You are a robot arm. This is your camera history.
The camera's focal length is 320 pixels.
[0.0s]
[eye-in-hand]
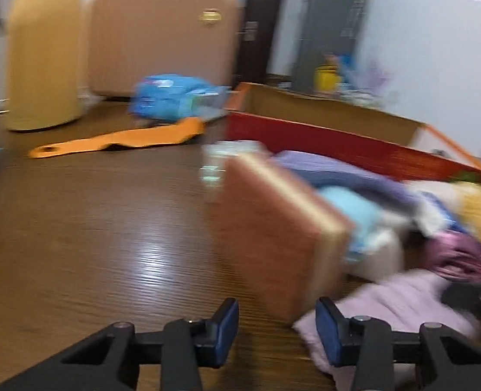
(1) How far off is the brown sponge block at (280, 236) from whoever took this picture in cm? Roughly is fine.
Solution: Approximately 17 cm
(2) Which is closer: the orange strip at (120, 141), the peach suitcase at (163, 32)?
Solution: The orange strip
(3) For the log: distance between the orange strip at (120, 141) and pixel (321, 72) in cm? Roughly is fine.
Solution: Approximately 267 cm
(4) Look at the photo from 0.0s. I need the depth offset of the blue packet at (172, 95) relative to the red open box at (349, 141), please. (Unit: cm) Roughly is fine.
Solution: Approximately 17 cm
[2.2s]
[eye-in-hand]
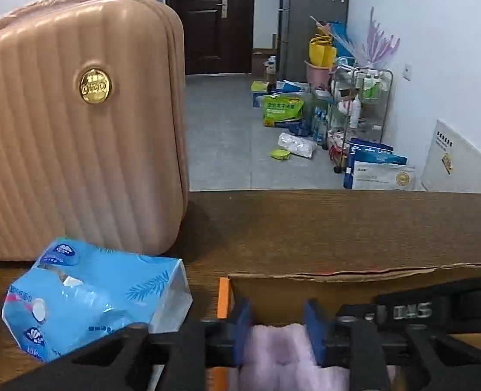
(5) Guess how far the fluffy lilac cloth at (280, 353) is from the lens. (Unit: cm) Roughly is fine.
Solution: Approximately 18 cm
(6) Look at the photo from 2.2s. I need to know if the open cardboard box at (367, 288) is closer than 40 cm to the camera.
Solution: Yes
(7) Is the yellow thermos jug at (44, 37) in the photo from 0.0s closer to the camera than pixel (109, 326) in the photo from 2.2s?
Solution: No
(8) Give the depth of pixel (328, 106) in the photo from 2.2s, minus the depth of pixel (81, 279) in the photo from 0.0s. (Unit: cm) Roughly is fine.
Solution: 192 cm
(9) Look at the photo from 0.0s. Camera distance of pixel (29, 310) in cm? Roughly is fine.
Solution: Approximately 16 cm
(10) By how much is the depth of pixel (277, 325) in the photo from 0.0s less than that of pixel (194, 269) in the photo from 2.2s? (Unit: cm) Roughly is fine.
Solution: 12 cm
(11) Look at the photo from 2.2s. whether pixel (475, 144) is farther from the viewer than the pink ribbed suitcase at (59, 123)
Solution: Yes
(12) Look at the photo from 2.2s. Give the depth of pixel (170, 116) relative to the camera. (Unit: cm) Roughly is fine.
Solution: Approximately 25 cm
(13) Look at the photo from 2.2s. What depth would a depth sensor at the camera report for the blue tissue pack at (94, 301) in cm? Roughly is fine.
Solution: Approximately 19 cm
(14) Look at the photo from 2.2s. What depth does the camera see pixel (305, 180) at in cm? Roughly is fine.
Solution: Approximately 190 cm
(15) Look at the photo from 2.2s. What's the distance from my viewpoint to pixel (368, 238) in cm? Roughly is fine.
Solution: Approximately 33 cm
